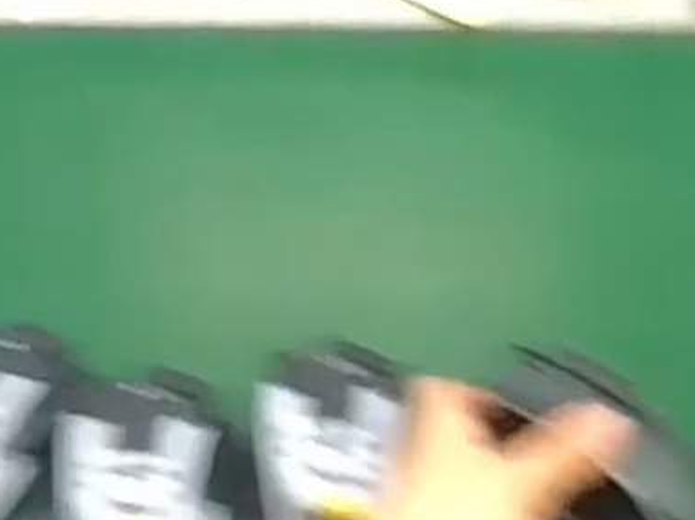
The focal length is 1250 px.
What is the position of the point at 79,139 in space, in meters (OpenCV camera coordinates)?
(-0.209, -0.094, 0.955)

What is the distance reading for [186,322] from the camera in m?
1.022

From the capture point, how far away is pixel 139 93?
0.958 metres

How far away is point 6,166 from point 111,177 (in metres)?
0.086

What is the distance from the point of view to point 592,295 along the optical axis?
3.129ft

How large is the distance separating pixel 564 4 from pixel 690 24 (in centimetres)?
7.4

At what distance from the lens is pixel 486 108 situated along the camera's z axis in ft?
3.120

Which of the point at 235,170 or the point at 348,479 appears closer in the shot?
the point at 348,479

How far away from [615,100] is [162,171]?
1.141 ft

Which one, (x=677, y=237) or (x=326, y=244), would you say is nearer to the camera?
(x=677, y=237)

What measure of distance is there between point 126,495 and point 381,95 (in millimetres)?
535

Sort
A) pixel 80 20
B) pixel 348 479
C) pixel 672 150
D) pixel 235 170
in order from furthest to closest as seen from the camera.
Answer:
pixel 235 170, pixel 672 150, pixel 80 20, pixel 348 479

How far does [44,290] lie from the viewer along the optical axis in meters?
0.978

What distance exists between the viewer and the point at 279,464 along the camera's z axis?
0.501 m

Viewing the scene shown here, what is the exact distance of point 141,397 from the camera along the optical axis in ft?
1.704

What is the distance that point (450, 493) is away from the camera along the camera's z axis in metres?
0.441

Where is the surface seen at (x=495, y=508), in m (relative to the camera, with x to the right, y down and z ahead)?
(0.049, 0.084, 0.438)

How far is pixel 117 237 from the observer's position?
0.993 meters

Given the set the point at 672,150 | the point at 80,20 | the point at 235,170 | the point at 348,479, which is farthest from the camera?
the point at 235,170

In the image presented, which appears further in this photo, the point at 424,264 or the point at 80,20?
the point at 424,264

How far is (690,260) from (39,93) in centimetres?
49.0

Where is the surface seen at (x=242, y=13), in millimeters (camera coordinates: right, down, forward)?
(-64, -152, 758)

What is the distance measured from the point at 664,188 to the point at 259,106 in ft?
1.007
